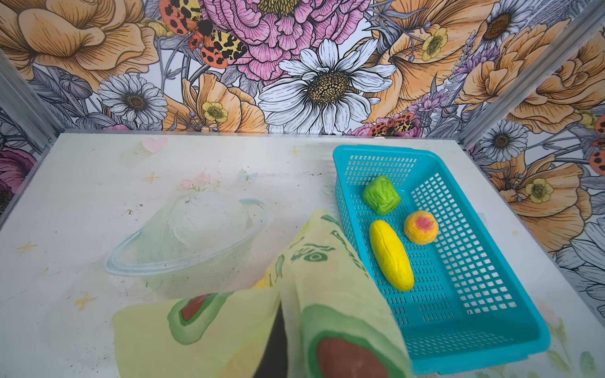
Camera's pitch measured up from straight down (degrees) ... 37
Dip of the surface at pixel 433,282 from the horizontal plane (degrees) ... 0
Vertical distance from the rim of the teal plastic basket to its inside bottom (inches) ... 4.2
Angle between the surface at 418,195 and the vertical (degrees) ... 13
